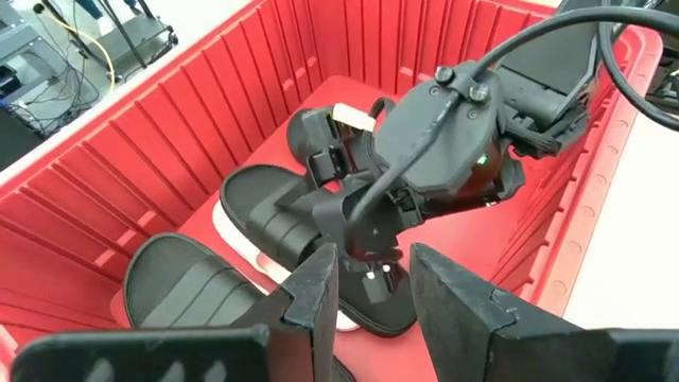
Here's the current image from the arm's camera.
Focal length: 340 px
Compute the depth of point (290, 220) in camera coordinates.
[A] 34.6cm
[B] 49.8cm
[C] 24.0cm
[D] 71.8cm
[A]

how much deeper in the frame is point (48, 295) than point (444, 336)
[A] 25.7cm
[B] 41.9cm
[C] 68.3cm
[A]

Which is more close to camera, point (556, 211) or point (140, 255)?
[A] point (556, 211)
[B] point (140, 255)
[A]

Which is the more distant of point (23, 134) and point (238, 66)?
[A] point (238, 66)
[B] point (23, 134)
[B]

